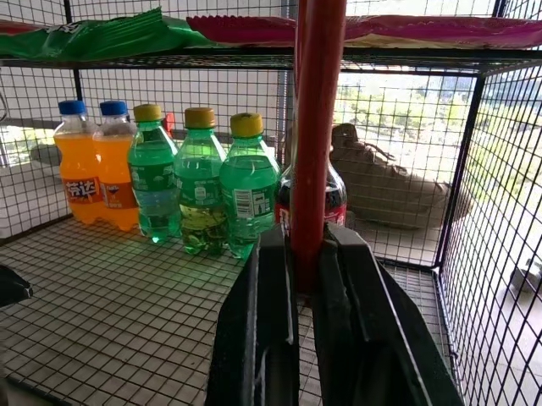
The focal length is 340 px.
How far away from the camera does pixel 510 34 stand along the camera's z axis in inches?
4.80

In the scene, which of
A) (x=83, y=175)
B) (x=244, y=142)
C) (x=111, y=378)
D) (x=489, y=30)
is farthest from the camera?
(x=83, y=175)

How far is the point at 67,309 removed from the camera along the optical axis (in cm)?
28.8

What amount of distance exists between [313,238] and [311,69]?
0.118ft

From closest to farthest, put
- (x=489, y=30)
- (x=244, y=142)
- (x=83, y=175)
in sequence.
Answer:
(x=489, y=30) → (x=244, y=142) → (x=83, y=175)

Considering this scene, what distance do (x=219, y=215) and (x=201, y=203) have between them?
2.4 cm

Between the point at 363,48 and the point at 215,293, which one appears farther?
the point at 215,293

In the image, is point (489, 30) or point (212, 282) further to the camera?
point (212, 282)

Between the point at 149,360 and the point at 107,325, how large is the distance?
0.191 ft

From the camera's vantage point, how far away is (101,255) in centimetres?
37.5

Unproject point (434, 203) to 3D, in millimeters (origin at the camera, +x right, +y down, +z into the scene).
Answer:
(222, 1, 440)

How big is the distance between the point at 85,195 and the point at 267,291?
41.8 cm

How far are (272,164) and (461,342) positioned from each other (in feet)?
0.70

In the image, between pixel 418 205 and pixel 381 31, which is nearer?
pixel 381 31

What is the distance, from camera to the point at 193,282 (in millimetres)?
333

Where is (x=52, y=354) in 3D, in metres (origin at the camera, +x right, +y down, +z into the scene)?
(-0.158, 0.112, 0.243)

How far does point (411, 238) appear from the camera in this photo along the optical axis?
0.43 metres

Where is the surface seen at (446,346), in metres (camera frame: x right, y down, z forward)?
(0.136, 0.109, 0.250)

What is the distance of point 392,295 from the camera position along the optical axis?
0.07 metres

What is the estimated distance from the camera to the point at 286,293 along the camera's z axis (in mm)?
65

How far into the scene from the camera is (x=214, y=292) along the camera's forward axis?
0.32 m

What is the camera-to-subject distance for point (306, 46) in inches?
2.54

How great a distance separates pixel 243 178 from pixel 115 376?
0.19 meters
